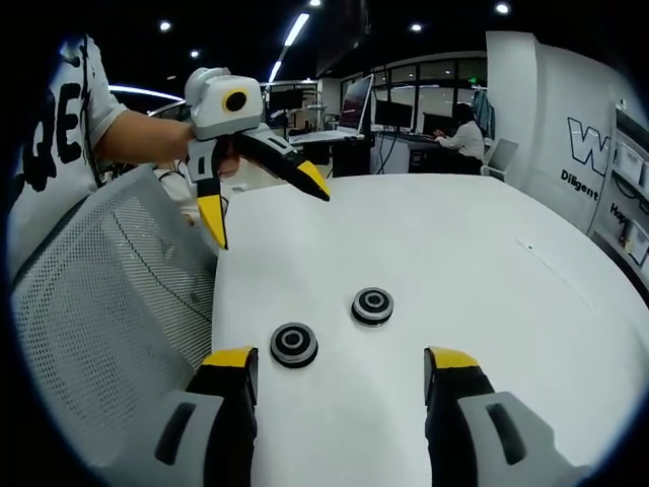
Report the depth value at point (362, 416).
13.4 cm
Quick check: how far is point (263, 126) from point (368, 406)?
30.7 cm
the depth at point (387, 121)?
230.3 cm
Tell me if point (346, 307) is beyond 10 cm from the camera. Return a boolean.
true
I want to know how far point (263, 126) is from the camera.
21.6 cm
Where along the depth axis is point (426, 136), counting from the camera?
229.9 cm
